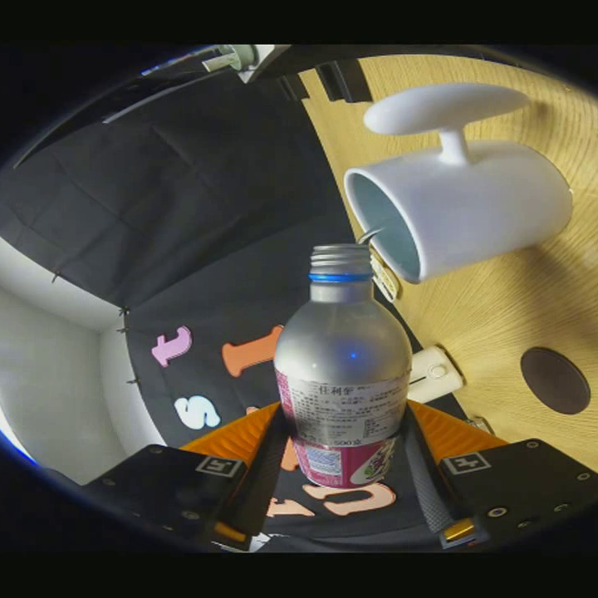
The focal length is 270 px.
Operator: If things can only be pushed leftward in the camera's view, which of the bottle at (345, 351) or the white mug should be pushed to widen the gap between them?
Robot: the bottle
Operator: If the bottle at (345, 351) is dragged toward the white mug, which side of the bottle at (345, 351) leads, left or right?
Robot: right
